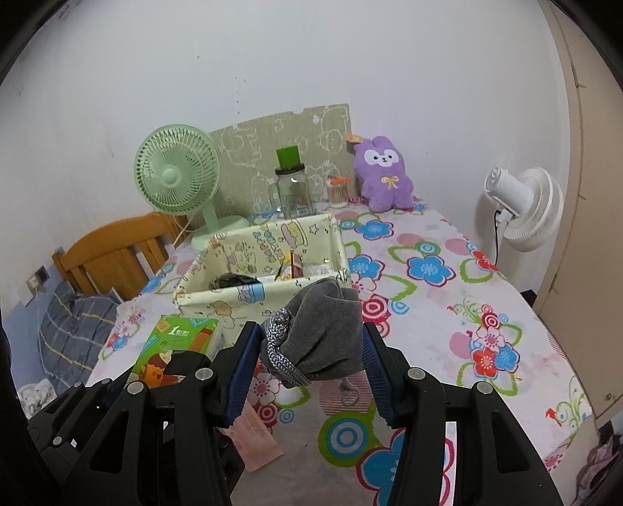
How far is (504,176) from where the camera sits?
481 millimetres

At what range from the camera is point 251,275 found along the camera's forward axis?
0.391 meters

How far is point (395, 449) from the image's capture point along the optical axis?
0.155m

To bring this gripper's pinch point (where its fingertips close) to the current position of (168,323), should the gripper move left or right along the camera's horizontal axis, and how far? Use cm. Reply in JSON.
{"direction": "left", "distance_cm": 10.0}

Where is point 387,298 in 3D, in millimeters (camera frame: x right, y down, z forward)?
(107, 43, 317)

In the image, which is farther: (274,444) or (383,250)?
(383,250)

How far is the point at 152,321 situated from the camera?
0.360 metres

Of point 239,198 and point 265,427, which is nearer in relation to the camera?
point 265,427

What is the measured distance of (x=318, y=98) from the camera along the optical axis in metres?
0.539

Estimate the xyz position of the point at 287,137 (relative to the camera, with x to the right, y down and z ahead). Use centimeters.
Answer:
(-6.3, -36.1, 60.2)

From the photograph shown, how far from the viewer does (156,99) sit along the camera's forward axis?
19.19 inches

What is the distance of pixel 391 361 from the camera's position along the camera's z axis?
8.3 cm

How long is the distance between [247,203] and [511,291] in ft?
2.299

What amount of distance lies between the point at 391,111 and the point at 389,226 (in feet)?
1.207

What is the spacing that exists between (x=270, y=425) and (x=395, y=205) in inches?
21.08

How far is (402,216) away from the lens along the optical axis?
525mm

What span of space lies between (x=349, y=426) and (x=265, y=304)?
14.7 centimetres

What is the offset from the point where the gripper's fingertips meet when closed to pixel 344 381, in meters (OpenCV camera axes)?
(0.035, 0.082, 0.097)

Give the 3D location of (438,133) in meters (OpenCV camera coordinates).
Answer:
(0.397, -0.410, 0.578)

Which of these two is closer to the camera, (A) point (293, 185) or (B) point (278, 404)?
(B) point (278, 404)

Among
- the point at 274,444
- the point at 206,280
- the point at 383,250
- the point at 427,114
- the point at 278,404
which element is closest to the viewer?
the point at 274,444

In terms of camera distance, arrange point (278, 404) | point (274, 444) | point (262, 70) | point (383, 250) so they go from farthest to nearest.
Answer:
1. point (262, 70)
2. point (383, 250)
3. point (278, 404)
4. point (274, 444)

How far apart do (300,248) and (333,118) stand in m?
0.442

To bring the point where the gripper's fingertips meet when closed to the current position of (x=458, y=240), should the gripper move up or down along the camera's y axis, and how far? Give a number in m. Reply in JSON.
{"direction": "up", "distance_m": 0.087}

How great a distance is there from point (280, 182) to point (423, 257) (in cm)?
35.9

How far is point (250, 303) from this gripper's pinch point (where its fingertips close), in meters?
0.124

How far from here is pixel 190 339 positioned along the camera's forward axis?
134mm
